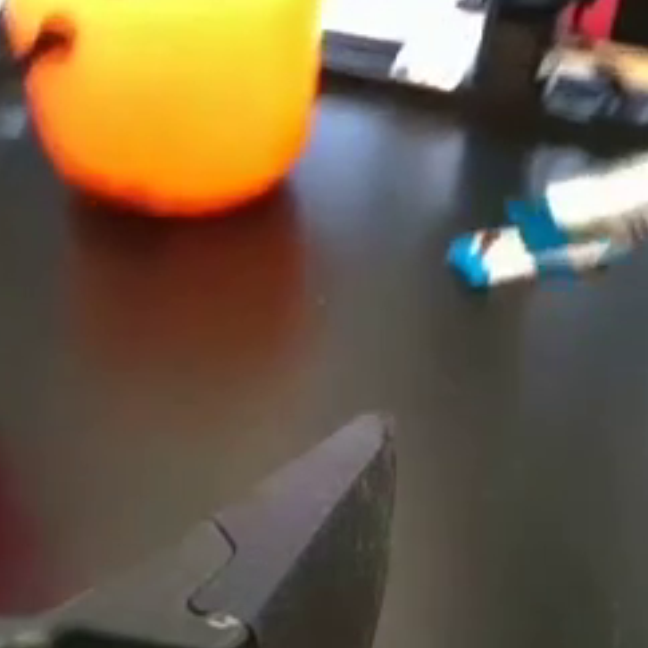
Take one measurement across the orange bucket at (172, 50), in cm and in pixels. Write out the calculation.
Real span ≈ 14.7 cm
Edges: (14, 50), (319, 50)
Apparent span = 319 - 14 = 305 px
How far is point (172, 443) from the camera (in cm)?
36.0
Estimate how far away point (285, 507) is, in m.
0.077
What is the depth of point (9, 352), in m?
0.388
